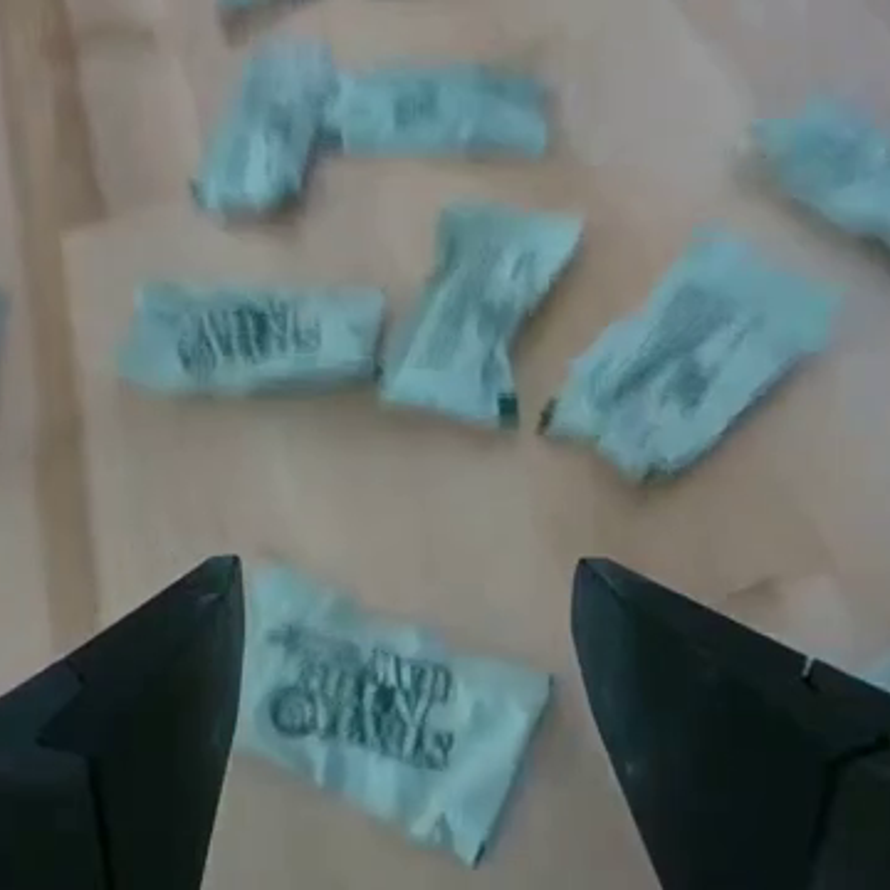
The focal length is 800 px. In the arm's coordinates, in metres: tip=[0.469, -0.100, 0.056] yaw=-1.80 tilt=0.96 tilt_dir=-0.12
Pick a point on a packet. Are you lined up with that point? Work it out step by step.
Packet: pixel (505, 245)
Where the gripper would land if it went straight down: (429, 681)
Gap right in the image ~ 0.024 m
Gap up in the image ~ 0.095 m
Image right, in the arm's axes = (cos(yaw), sin(yaw)) = (cos(-1.80), sin(-1.80)) = (-0.227, -0.974)
Image up, in the arm's axes = (-sin(yaw), cos(yaw)) = (0.974, -0.227)
Move = gap right * image right + gap up * image up = 0.024 * (-0.227, -0.974) + 0.095 * (0.974, -0.227) = (0.087, -0.045) m
New position = tip + move = (0.469, -0.100) + (0.087, -0.045) = (0.556, -0.145) m
Distance to move = sqrt(0.087**2 + (-0.045)**2) = 0.098 m
Lined up (within 0.02 m)? 0.098 >= 0.02, so no
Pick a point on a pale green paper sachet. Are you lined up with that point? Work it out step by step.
Pale green paper sachet: pixel (394, 718)
Where the gripper would land if it went straight down: (429, 681)
Gap right in the image ~ -0.007 m
Gap up in the image ~ -0.006 m
Image right, in the arm's axes = (cos(yaw), sin(yaw)) = (cos(-1.80), sin(-1.80)) = (-0.227, -0.974)
Image up, in the arm's axes = (-sin(yaw), cos(yaw)) = (0.974, -0.227)
Move = gap right * image right + gap up * image up = -0.007 * (-0.227, -0.974) + (-0.006) * (0.974, -0.227) = (-0.004, 0.008) m
New position = tip + move = (0.469, -0.100) + (-0.004, 0.008) = (0.465, -0.092) m
Distance to move = sqrt((-0.004)**2 + 0.008**2) = 0.009 m
Lined up (within 0.02 m)? 0.009 < 0.02, so yes
